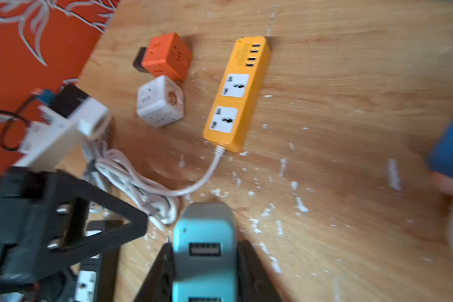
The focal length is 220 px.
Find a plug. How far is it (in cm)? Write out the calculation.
Location: (228, 122)
Endpoints: (221, 145), (257, 36)
Span in the image = √((257 - 221)² + (145 - 36)²) = 115 px
Actual span ≈ 16.1 cm
Distance from the camera = focal length · actual span / span in the image = 220 · 16.1 / 115 = 30.8 cm
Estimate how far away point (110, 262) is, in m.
0.32
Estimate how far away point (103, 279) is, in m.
0.30
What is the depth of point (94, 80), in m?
0.58
